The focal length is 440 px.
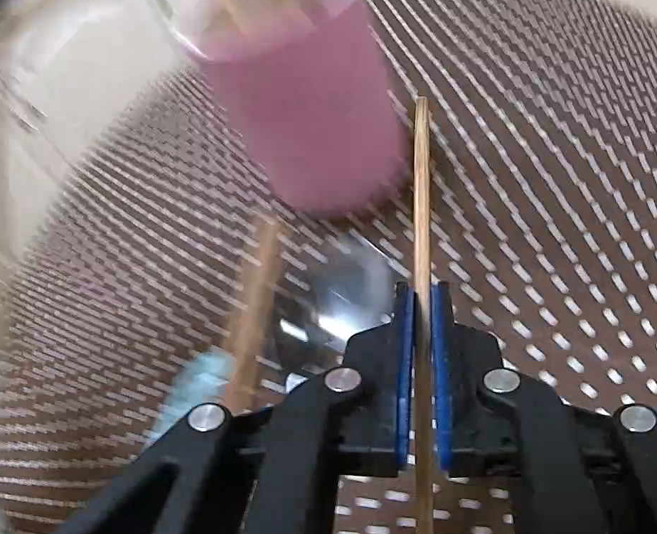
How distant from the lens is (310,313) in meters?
0.192

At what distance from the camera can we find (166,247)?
243 millimetres

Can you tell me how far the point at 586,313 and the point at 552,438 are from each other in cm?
10.9

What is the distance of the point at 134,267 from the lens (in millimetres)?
244

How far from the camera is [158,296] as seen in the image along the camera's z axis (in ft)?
0.743

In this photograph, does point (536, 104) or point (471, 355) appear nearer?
point (471, 355)

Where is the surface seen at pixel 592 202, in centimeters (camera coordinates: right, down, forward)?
(11.8, -2.6, 17.0)

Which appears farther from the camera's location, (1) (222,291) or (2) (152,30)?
(2) (152,30)

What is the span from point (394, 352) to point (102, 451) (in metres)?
0.186

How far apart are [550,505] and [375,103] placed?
160 mm

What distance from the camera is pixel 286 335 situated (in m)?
0.191

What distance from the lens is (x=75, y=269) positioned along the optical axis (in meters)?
0.263

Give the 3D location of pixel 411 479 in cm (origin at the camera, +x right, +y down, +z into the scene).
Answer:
(2.6, 8.0, 14.7)

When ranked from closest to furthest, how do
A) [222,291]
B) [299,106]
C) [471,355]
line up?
[471,355] < [299,106] < [222,291]

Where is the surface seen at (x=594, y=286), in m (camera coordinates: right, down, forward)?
(0.105, 0.011, 0.154)

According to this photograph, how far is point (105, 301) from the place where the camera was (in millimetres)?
239

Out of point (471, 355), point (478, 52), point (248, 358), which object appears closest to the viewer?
point (471, 355)

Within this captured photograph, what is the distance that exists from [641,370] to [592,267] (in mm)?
49

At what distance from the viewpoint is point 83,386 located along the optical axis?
215mm

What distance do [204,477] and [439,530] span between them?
4.26 inches

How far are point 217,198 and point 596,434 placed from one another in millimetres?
225

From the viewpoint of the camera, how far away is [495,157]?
0.200 metres

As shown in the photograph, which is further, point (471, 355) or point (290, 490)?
point (471, 355)
